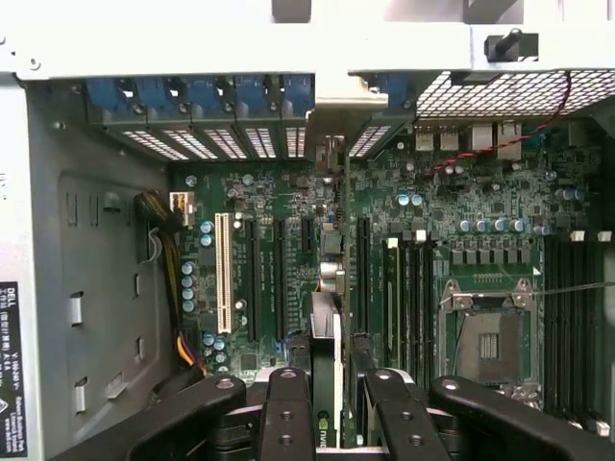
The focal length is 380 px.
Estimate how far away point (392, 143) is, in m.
0.278
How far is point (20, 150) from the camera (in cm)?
13.5
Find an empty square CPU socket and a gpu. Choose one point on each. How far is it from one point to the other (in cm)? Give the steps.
Empty square CPU socket: at (490, 341), depth ≈ 28.7 cm
Gpu: at (327, 317), depth ≈ 14.5 cm
Gap across the image ≈ 14.2 cm
Depth gap = 28.7 − 14.5 = 14.2 cm
Distance = √(gap across the image² + depth gap²) = √(14.2² + 14.2²) = 20.1 cm
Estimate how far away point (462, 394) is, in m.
0.096
